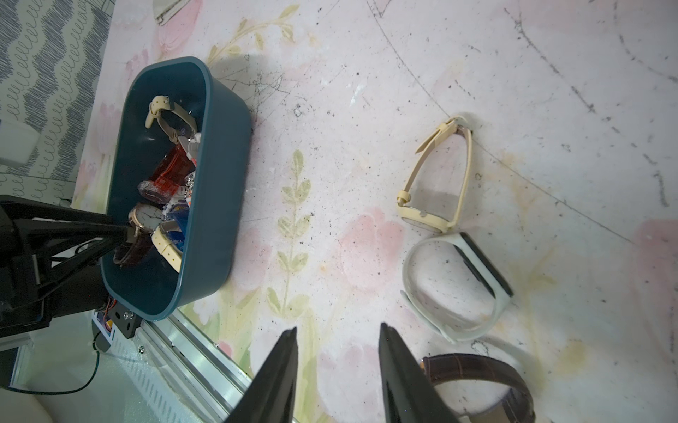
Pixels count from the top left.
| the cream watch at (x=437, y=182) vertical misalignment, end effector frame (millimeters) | up 21 |
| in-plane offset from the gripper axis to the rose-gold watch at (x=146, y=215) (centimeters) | left 23, down 5 |
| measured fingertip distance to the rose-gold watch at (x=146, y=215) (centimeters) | 30 |
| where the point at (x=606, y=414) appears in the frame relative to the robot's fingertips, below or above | below |
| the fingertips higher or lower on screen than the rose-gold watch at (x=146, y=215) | lower |
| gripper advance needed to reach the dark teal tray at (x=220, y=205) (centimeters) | 15 |
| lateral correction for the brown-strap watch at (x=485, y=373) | right |
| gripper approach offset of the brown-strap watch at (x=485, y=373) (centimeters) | 2 |
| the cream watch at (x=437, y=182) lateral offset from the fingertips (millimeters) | right 77 |
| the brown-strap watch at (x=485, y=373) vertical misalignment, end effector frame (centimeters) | down 6 |
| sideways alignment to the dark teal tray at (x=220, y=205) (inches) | left 5 |
